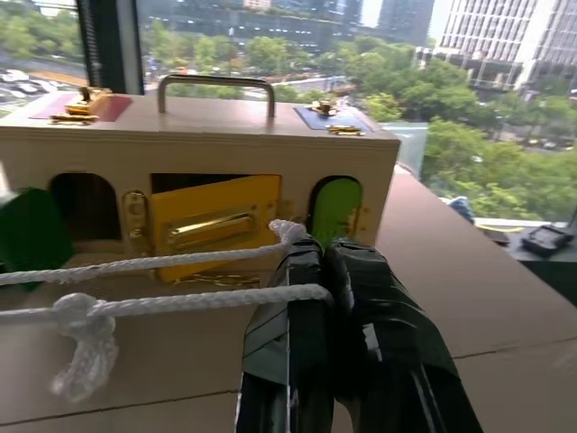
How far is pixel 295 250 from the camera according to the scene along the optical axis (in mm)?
81

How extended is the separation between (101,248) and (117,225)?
2.7cm

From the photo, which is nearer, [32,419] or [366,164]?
[32,419]

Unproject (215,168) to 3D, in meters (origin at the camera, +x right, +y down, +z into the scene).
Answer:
(-0.051, -0.036, 0.262)

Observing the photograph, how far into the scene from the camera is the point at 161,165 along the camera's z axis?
25.3cm

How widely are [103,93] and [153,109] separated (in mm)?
52

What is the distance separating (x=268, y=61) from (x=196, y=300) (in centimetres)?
93.3

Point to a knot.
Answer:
(77, 316)

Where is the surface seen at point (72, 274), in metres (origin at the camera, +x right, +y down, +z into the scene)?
(-0.044, 0.012, 0.073)

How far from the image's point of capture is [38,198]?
9.75 inches

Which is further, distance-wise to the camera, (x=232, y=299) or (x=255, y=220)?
(x=255, y=220)

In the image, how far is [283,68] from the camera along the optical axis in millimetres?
929

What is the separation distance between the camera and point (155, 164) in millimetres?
252

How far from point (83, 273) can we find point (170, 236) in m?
0.182

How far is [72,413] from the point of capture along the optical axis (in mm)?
202

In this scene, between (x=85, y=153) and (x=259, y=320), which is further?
(x=85, y=153)

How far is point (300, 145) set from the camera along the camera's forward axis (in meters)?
0.268

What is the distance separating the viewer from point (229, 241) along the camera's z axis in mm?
282
